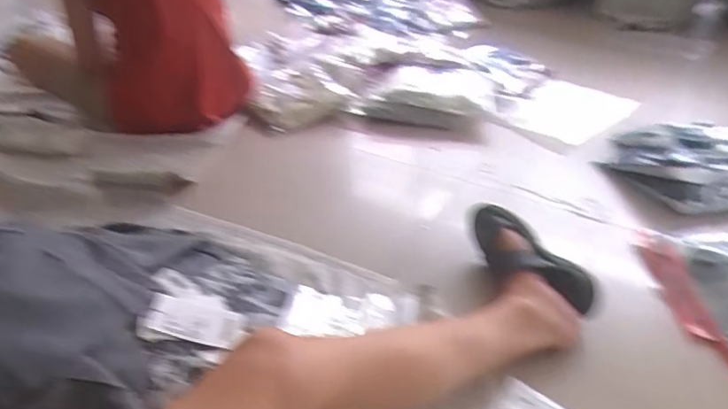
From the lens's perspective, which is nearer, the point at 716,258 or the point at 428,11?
the point at 716,258

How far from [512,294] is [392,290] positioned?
0.21 meters

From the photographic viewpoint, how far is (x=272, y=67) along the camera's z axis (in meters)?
1.77

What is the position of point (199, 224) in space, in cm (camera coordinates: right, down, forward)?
(-33.0, 4.0, 107.1)

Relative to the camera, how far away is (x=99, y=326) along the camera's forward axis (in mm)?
690

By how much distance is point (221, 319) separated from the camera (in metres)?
0.79

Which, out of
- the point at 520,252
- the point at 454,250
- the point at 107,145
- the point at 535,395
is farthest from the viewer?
the point at 454,250

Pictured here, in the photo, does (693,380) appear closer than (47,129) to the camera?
Yes

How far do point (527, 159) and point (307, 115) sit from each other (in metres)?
0.63

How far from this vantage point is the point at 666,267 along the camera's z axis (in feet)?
3.27

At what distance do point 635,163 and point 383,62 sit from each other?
0.82 m

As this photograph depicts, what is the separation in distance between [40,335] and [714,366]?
3.268ft

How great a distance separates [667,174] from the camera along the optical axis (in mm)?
1238

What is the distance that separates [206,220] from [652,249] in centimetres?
93.9

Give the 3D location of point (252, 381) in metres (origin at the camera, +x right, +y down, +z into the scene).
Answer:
(-0.128, 0.205, 0.613)

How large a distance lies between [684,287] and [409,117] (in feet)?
2.69

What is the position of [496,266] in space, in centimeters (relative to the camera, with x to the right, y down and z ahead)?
(24.4, 11.3, 94.3)

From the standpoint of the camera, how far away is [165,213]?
110.8 cm

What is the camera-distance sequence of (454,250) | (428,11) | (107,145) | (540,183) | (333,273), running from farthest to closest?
(428,11), (454,250), (540,183), (107,145), (333,273)

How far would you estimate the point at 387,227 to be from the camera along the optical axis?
172.2 centimetres

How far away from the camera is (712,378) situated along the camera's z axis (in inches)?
32.39

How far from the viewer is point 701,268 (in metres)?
0.96

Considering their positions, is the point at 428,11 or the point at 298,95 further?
the point at 428,11
